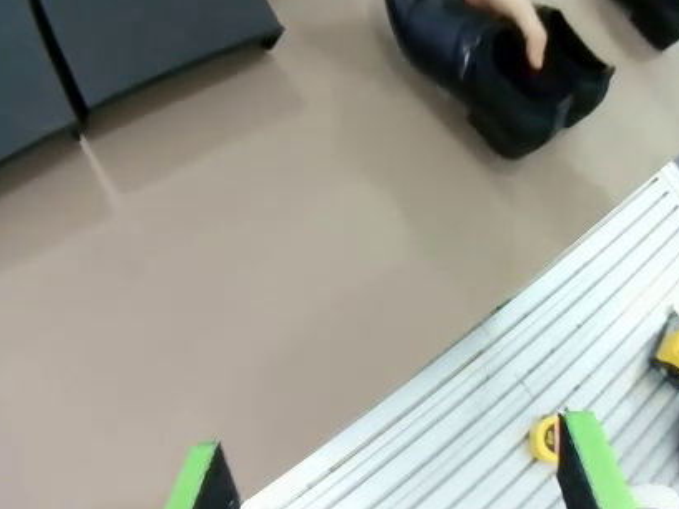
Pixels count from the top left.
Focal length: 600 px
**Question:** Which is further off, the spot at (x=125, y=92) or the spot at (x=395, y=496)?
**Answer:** The spot at (x=395, y=496).

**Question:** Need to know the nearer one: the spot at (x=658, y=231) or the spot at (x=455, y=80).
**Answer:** The spot at (x=455, y=80).

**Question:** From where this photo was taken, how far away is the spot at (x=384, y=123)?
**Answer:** 64.6 cm.

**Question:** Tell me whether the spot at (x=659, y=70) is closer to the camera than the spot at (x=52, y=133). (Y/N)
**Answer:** N.

